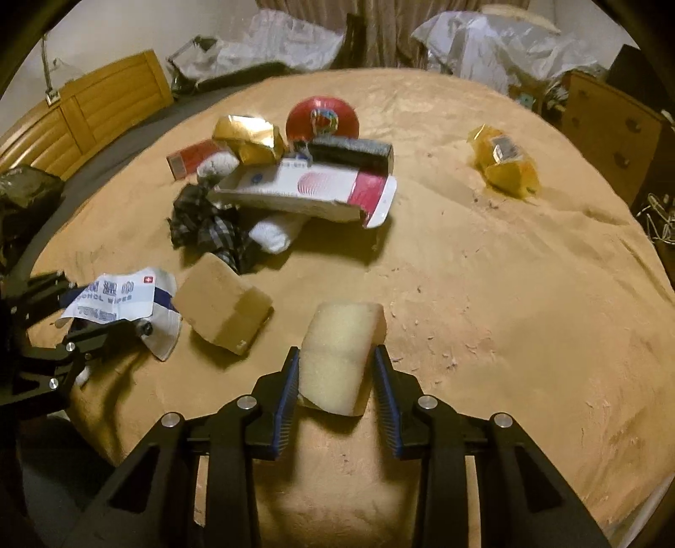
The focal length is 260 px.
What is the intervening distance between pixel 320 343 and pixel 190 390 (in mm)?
89

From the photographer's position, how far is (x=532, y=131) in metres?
0.337

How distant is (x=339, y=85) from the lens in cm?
60.3

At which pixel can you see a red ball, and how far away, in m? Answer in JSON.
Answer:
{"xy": [322, 115], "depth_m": 0.206}

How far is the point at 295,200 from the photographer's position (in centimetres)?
15.5

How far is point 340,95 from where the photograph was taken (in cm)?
50.8

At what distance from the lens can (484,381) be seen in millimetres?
108

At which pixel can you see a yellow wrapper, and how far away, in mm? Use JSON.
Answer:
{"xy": [503, 162], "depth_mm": 174}

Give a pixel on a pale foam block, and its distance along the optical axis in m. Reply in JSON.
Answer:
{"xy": [342, 354], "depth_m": 0.090}

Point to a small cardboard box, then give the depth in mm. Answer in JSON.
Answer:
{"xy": [222, 312], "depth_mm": 123}

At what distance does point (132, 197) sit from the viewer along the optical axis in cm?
29.0

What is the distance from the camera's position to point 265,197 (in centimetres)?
16.1

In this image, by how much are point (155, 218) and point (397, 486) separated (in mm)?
316

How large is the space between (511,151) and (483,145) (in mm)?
40

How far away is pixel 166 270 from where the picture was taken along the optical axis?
0.179m

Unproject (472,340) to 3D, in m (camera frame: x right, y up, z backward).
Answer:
(0.071, -0.028, -0.121)

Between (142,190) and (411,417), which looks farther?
(142,190)

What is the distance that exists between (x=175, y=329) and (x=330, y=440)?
0.385ft

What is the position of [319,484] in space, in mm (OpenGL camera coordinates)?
(-8, -89, -91)

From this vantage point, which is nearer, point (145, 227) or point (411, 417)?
point (411, 417)

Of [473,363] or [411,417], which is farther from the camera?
[473,363]
